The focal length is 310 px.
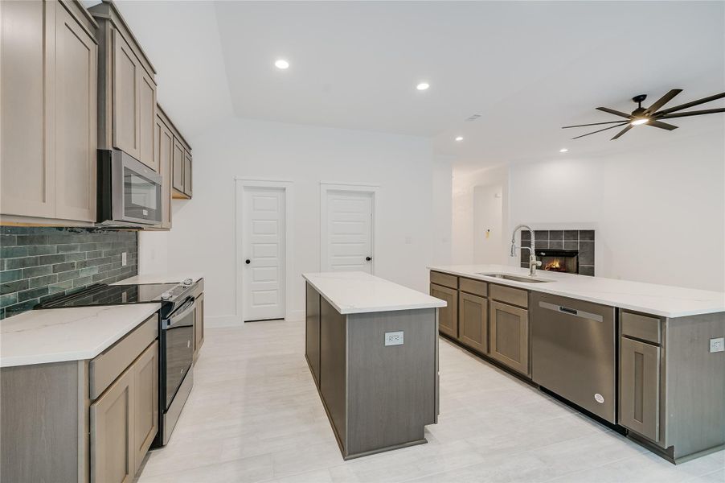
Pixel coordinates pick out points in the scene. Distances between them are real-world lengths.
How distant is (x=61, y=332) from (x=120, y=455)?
0.57m

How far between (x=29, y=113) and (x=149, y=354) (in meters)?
1.21

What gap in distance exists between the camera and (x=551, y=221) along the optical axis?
6238 millimetres

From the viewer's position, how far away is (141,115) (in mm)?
2018

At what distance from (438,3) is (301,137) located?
112 inches

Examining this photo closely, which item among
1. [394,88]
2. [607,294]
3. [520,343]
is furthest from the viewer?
[394,88]

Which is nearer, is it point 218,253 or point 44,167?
point 44,167

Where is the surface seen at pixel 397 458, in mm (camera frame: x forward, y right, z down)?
(1755, 196, 1211)

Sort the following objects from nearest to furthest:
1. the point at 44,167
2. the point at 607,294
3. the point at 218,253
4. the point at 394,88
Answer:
the point at 44,167 < the point at 607,294 < the point at 394,88 < the point at 218,253

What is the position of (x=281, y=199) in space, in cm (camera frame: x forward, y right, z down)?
(459, -118, -62)

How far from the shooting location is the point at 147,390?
5.40 ft

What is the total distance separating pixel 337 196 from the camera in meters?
4.88

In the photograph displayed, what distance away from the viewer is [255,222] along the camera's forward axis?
4492 millimetres

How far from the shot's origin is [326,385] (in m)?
2.23

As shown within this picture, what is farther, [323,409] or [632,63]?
[632,63]

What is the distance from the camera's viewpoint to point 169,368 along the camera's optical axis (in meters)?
1.93

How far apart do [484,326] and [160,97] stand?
3.68 meters

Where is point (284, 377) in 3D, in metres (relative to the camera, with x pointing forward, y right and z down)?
(2.76, -0.69, 1.20)

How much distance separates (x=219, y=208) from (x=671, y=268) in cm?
700

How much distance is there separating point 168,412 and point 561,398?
270 cm

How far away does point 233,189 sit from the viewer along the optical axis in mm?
4328

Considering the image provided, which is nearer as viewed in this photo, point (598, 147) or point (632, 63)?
point (632, 63)

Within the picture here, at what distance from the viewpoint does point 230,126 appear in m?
4.32
